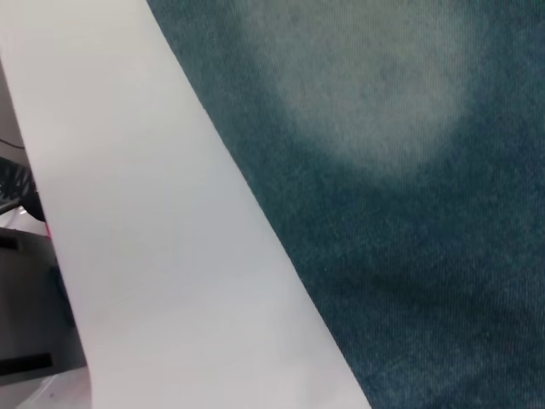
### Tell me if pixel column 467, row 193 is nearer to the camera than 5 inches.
no

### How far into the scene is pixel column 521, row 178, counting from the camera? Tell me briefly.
8.6 inches or so.

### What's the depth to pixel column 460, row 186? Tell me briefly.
Looks like 8.8 inches.

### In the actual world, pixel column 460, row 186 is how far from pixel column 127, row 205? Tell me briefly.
Around 6.2 inches.

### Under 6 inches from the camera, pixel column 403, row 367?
no

